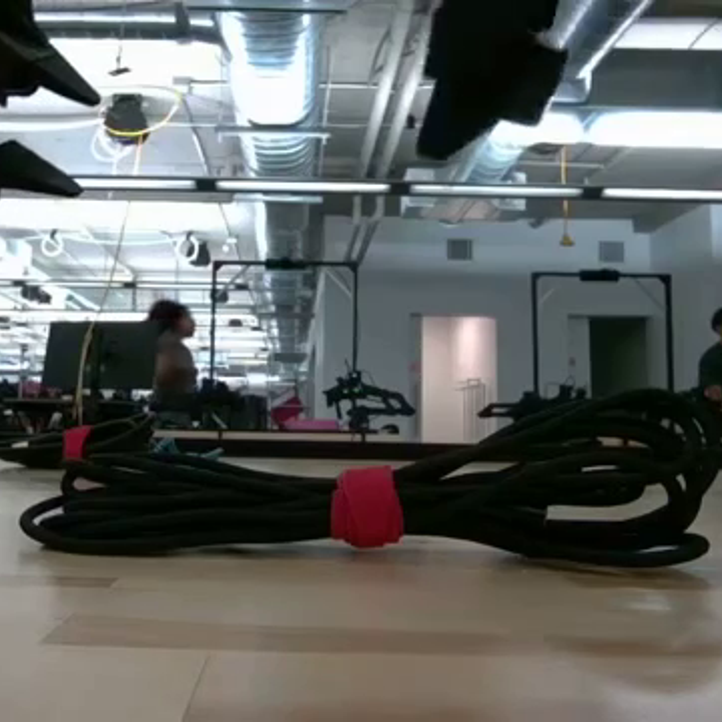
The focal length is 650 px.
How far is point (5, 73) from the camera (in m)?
0.440
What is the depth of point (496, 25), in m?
0.198
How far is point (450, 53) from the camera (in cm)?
19.7
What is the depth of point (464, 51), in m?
0.196
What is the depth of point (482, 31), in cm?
19.5
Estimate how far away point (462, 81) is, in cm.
25.4
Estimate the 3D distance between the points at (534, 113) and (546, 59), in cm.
4.3
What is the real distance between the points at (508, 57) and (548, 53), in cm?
1.6
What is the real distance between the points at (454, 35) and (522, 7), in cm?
2.4
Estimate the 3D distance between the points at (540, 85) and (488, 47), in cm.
2.6
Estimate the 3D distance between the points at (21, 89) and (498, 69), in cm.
34.2
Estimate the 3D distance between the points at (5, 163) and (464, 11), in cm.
31.1
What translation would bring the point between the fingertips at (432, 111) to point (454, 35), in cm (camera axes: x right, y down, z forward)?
0.1, -1.4, -2.5
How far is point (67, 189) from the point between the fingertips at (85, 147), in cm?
3.0
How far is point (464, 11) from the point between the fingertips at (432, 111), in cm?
3.3
